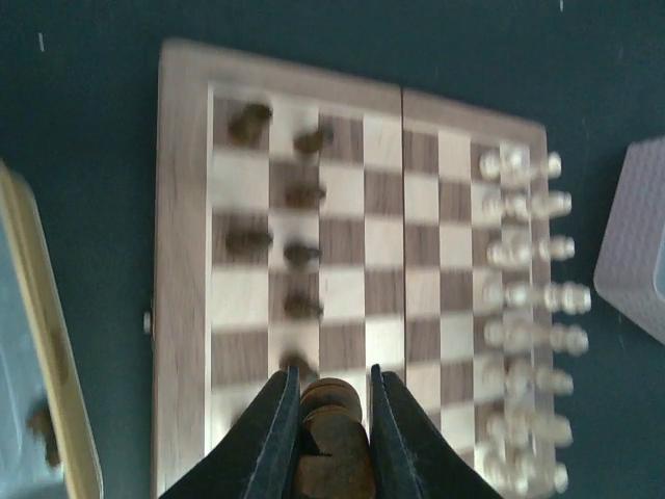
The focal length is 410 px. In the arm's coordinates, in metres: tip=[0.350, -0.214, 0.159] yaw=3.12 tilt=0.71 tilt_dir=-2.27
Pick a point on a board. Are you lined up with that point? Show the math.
Board: pixel (402, 233)
Spot straight below the gripper: (322, 386)
Gap right in the picture: about 0.110 m
Gap up in the picture: about 0.058 m
Picture right, in the arm's axes = (cos(yaw), sin(yaw)) = (cos(3.12), sin(3.12)) = (-1.000, 0.022)
Picture up, in the arm's axes = (-sin(yaw), cos(yaw)) = (-0.022, -1.000)
Move = gap right * picture right + gap up * picture up = 0.110 * (-1.000, 0.022) + 0.058 * (-0.022, -1.000) = (-0.111, -0.056) m
Goal = tip + move = (0.350, -0.214) + (-0.111, -0.056) = (0.239, -0.270) m
Distance to move = sqrt((-0.111)^2 + (-0.056)^2) = 0.124 m
Lined up (within 0.02 m)? 0.124 >= 0.02, so no
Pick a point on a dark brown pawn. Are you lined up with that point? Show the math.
Dark brown pawn: pixel (303, 197)
Spot straight below the gripper: (322, 386)
Gap right in the picture: about 0.041 m (as if seen from straight overhead; perspective puts the point's pixel left of the landing spot)
Gap up in the picture: about 0.075 m
Picture right, in the arm's axes = (cos(yaw), sin(yaw)) = (cos(3.12), sin(3.12)) = (-1.000, 0.022)
Picture up, in the arm's axes = (-sin(yaw), cos(yaw)) = (-0.022, -1.000)
Move = gap right * picture right + gap up * picture up = 0.041 * (-1.000, 0.022) + 0.075 * (-0.022, -1.000) = (-0.043, -0.074) m
Goal = tip + move = (0.350, -0.214) + (-0.043, -0.074) = (0.307, -0.288) m
Distance to move = sqrt((-0.043)^2 + (-0.074)^2) = 0.086 m
Lined up (within 0.02 m)? 0.086 >= 0.02, so no
